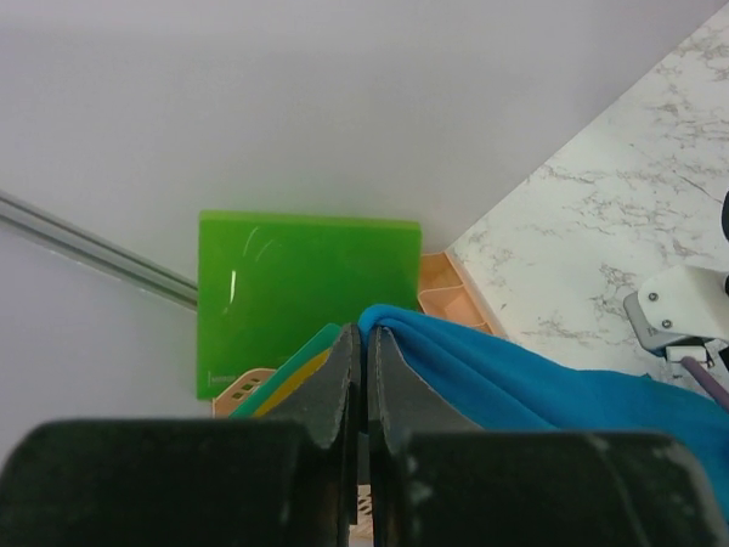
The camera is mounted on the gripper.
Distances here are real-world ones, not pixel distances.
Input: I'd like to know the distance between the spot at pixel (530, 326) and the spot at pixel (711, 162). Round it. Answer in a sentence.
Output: The distance from the spot at pixel (530, 326) to the spot at pixel (711, 162) is 32 cm.
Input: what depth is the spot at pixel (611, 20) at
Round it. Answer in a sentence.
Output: The depth of the spot at pixel (611, 20) is 66 cm.
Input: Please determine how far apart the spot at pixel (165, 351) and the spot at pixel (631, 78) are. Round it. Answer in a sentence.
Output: The actual distance between the spot at pixel (165, 351) and the spot at pixel (631, 78) is close to 80 cm.
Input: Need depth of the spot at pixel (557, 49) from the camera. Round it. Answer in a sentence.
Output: The range from the camera to the spot at pixel (557, 49) is 66 cm.
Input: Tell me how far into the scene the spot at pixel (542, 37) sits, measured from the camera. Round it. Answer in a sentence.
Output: The camera sees the spot at pixel (542, 37) at a depth of 64 cm.
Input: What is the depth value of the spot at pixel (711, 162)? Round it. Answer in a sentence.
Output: The camera depth at the spot at pixel (711, 162) is 61 cm.
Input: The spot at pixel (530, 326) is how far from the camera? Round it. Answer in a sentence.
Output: The camera's distance to the spot at pixel (530, 326) comes out to 68 cm.
